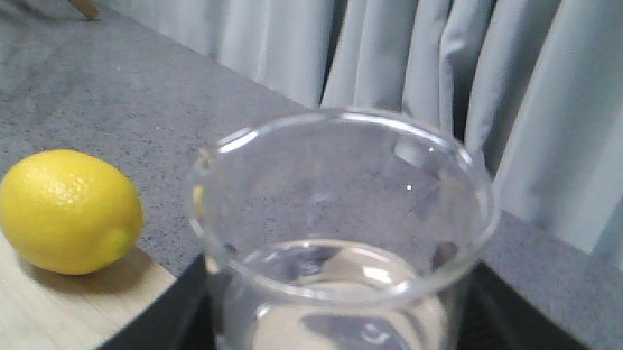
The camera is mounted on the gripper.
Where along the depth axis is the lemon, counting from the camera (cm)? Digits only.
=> 28.3
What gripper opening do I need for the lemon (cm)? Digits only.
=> 7.7
